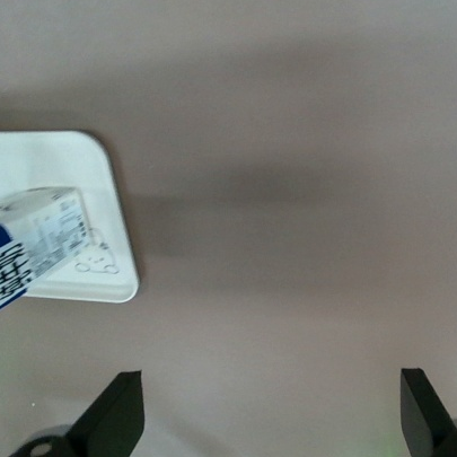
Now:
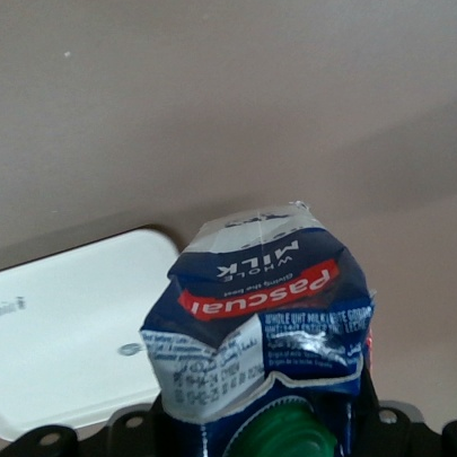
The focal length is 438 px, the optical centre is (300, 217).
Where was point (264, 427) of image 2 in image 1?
moved
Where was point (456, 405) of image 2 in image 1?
[350, 395]
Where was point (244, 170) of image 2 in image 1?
[186, 102]
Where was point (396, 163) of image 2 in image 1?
[341, 140]
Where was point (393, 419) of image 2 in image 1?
on the gripper
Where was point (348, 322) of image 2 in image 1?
moved
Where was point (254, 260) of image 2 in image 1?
moved
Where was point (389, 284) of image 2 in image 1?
[309, 260]
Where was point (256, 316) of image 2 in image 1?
moved
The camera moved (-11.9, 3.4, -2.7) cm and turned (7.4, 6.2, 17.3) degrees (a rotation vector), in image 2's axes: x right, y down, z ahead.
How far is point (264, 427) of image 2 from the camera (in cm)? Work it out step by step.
Match in image 1: it moved, so can't triangulate
Depth by eye ≈ 10.7 cm
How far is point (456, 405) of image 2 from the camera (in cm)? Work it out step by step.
Match in image 1: (350, 395)
Lens distortion: small
With the camera's turn undone = (350, 395) rotated by (-7.4, -6.2, -17.3) degrees = (366, 444)
Shift in x = 366 − 456 = -90 px
Pixels from centre = 366 − 300 = 66 px
Depth = (focal length × move right − pixels from centre × move ahead) / shift = (438 × (-11.9) − 66 × (-2.7)) / (-90) = (-5212.2 − (-178.2)) / (-90) = -5034 / (-90) = 55.9 cm
